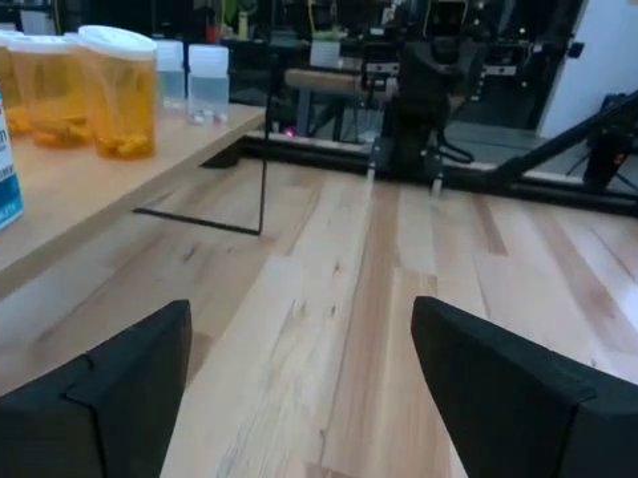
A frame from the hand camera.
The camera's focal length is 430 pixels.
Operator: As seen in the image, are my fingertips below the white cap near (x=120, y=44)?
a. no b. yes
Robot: b.
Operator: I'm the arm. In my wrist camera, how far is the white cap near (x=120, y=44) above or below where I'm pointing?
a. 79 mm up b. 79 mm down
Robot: a.
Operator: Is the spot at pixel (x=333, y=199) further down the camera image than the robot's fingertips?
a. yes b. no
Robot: b.
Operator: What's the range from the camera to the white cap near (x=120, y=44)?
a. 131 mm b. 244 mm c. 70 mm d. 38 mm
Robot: b.
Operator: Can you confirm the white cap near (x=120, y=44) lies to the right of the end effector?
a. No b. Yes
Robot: a.
